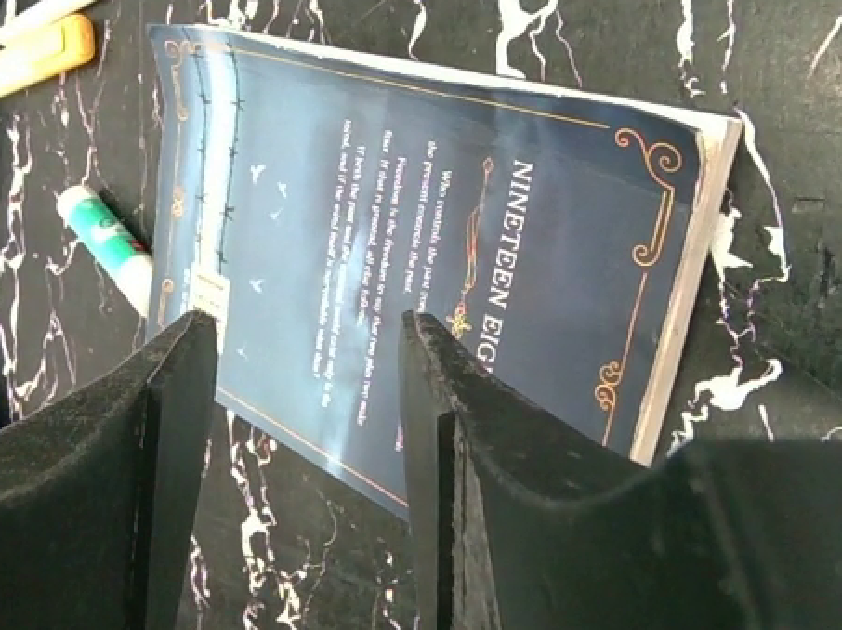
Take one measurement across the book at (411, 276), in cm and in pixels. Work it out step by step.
Real size ≈ 14.3 cm
Endpoints: (372, 499), (448, 69)
Apparent size = √((448 - 372)² + (499 - 69)²) = 437 px
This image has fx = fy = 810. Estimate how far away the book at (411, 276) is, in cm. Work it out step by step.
Depth = focal length · real size / apparent size = 810 · 14.3 / 437 = 26.5 cm
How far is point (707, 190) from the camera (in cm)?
19.0
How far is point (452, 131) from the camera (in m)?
0.231
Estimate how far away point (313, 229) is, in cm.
27.4
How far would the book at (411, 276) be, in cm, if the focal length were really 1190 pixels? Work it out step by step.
Depth = focal length · real size / apparent size = 1190 · 14.3 / 437 = 38.9 cm
